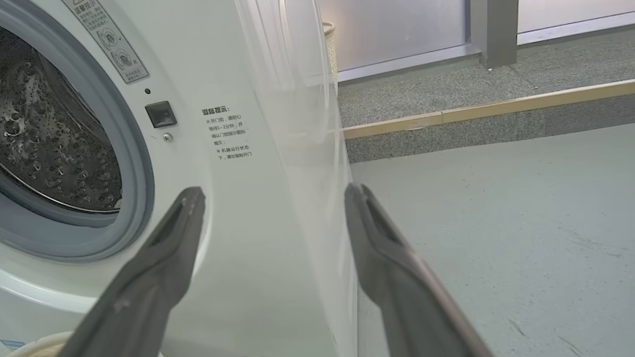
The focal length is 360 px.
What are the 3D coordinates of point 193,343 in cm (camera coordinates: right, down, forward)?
(-16.6, 21.9, 47.8)

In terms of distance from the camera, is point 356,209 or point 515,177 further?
point 515,177

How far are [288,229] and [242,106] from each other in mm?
127

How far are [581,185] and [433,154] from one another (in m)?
0.335

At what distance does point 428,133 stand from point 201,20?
2.909 feet

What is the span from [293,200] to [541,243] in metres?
0.614

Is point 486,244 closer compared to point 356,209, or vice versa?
point 356,209

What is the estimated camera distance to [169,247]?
0.081m

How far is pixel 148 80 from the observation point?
0.911 feet

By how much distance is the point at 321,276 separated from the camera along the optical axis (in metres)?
0.390

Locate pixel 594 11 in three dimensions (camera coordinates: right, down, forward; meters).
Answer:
(0.829, -0.503, 1.106)

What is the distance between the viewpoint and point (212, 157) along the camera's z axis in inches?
11.71

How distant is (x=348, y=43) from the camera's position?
1.192 m

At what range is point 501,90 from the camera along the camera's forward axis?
1003 mm

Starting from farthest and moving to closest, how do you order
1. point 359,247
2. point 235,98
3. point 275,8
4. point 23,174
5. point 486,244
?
point 486,244
point 23,174
point 275,8
point 235,98
point 359,247

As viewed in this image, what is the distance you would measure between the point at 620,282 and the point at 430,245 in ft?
0.987

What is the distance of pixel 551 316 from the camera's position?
0.621m

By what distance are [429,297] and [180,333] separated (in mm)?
474

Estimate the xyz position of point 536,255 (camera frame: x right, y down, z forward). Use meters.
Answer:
(0.399, 0.141, 0.716)

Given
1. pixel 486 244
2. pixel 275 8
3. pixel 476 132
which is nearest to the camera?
pixel 275 8

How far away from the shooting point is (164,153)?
0.322 meters

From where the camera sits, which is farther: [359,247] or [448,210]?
[448,210]

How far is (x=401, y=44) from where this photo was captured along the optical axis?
1188 mm
